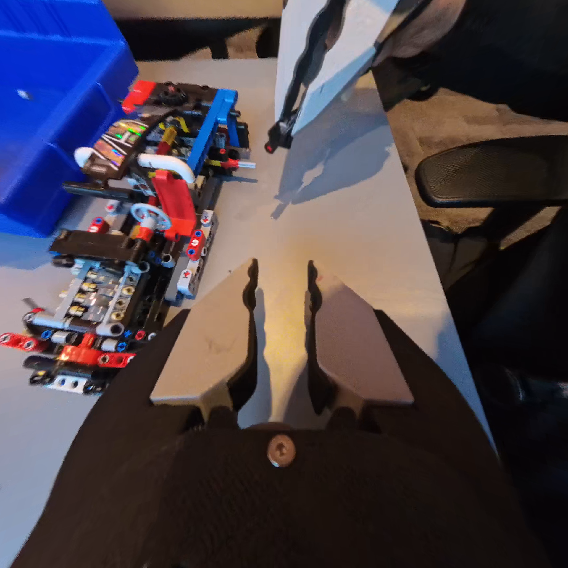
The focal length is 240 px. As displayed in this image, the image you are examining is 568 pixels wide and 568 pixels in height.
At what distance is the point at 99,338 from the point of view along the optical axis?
14.3 cm

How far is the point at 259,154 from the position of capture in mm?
241

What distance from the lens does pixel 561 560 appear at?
0.421ft

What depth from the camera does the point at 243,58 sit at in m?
0.333

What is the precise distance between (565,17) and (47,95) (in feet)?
1.661

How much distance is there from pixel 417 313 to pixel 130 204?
0.245 m

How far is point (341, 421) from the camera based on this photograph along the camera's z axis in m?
0.058

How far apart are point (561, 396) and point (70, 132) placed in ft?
1.283

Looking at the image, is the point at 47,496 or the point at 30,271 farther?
the point at 30,271

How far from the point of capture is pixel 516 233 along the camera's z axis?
0.765m

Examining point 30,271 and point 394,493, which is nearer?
point 394,493

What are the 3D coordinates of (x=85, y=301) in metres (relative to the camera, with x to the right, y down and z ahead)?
(-0.120, 0.011, 0.144)

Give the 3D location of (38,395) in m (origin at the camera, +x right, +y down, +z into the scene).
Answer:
(-0.160, 0.073, 0.155)

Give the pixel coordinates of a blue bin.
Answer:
[52, 107]

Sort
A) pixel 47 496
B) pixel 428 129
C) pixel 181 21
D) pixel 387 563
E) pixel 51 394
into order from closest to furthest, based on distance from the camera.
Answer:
pixel 387 563
pixel 47 496
pixel 51 394
pixel 181 21
pixel 428 129

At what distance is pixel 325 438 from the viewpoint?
0.169ft

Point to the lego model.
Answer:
[138, 221]

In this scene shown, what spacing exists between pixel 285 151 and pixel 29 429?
0.292 m

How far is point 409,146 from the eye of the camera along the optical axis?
1241 mm
